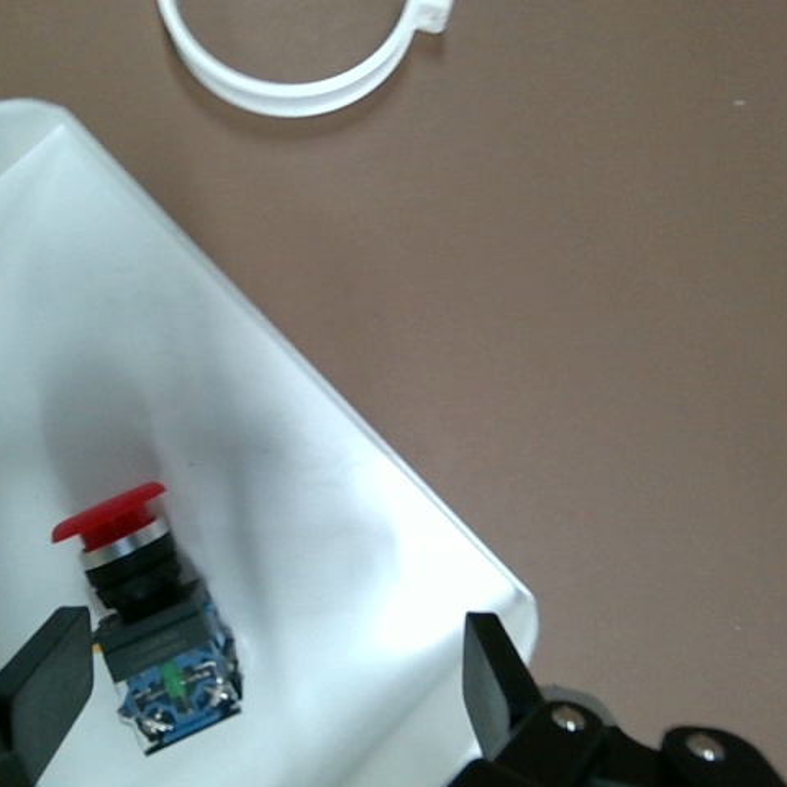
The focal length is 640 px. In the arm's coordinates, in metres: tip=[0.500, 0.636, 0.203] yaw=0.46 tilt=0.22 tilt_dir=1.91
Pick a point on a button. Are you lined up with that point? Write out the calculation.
Button: pixel (145, 615)
Where the gripper would land: (289, 575)
Error right in the image ≈ -0.047 m
Error up in the image ≈ -0.008 m
Image right, in the arm's axes = (cos(yaw), sin(yaw)) = (cos(0.46), sin(0.46)) = (0.896, 0.444)
Image up, in the arm's axes = (-sin(yaw), cos(yaw)) = (-0.444, 0.896)
Move = error right × image right + error up × image up = -0.047 × (0.896, 0.444) + (-0.008) × (-0.444, 0.896) = (-0.039, -0.028) m
New position = tip + move = (0.500, 0.636) + (-0.039, -0.028) = (0.461, 0.608) m
Length of the move = √((-0.039)² + (-0.028)²) = 0.048 m
Lined up (within 0.02 m)? 0.048 ≥ 0.02, so no
